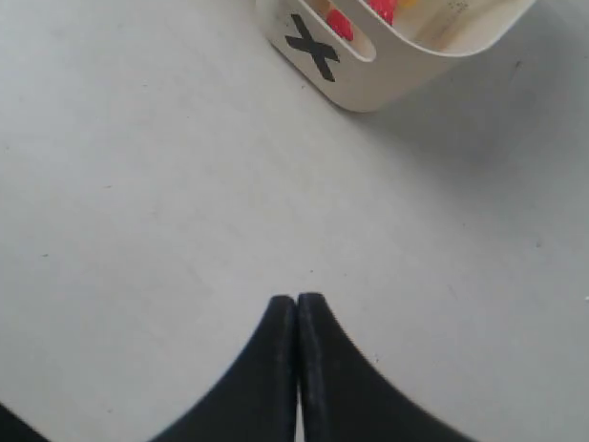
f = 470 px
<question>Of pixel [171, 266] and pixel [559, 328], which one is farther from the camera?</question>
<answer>pixel [559, 328]</answer>
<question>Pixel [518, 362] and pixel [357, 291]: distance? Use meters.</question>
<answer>approximately 0.171 meters</answer>
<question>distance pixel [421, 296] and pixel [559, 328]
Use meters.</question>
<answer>approximately 0.149 meters</answer>
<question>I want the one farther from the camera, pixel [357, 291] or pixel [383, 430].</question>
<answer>pixel [357, 291]</answer>
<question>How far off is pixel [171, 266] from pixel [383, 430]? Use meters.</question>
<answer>approximately 0.332 meters</answer>
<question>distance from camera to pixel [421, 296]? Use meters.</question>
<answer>approximately 0.431 meters</answer>
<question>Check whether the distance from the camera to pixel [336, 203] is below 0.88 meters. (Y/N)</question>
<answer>Y</answer>
